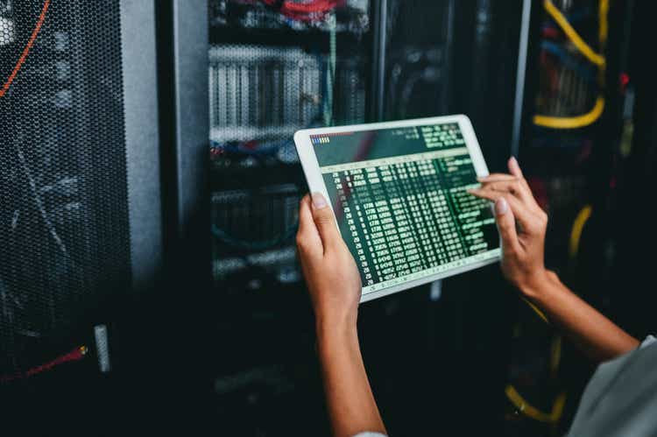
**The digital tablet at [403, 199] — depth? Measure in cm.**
102.0 cm.

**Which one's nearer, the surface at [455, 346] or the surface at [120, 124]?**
The surface at [120, 124].

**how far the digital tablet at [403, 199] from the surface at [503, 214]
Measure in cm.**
13.7 cm.

